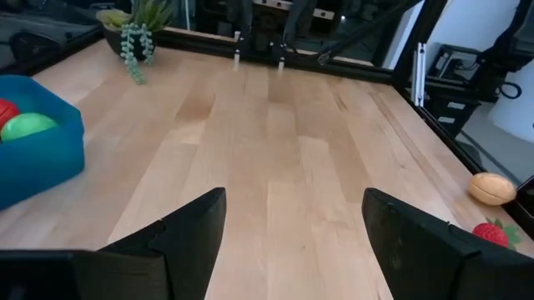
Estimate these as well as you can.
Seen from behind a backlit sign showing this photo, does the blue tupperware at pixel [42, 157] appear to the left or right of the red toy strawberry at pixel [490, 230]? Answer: right
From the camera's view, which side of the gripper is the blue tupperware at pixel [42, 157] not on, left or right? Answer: right
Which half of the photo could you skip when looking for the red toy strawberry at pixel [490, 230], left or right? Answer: left
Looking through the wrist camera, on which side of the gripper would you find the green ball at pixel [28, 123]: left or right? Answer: left
